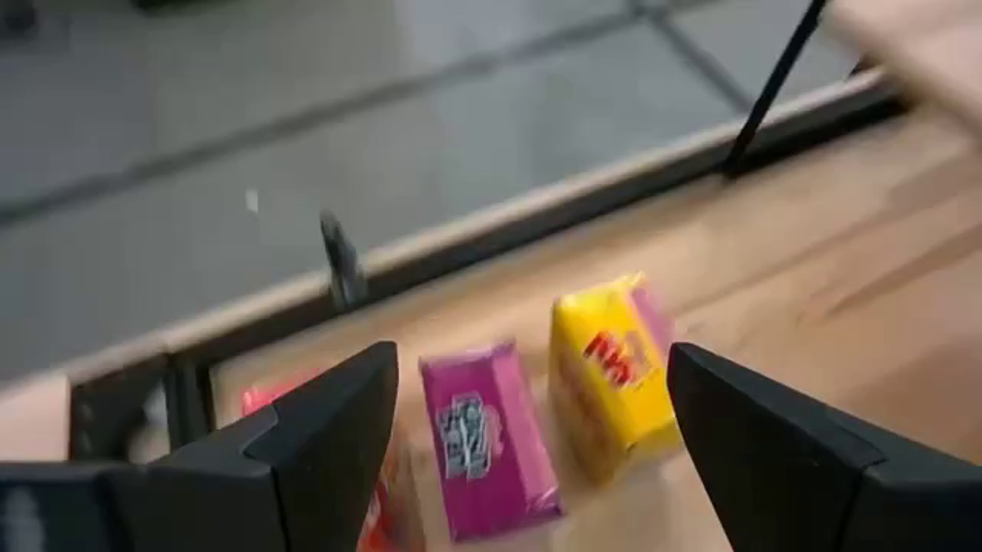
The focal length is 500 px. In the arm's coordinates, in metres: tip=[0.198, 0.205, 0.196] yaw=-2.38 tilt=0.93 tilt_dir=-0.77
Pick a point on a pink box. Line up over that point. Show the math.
Pink box: pixel (490, 437)
Going straight down, the gripper lands at: (534, 460)
Offset right in the picture ≈ -0.016 m
Offset up in the picture ≈ 0.009 m
Picture right, in the arm's axes = (cos(yaw), sin(yaw)) = (cos(-2.38), sin(-2.38)) = (-0.724, -0.690)
Picture up, in the arm's axes = (-sin(yaw), cos(yaw)) = (0.690, -0.724)
Move = offset right * picture right + offset up * picture up = -0.016 * (-0.724, -0.690) + 0.009 * (0.690, -0.724) = (0.018, 0.005) m
Goal = tip + move = (0.198, 0.205) + (0.018, 0.005) = (0.216, 0.210) m
Distance to move = sqrt(0.018^2 + 0.005^2) = 0.019 m
Lined up to begin with (within 0.02 m)? 0.019 < 0.02, so yes
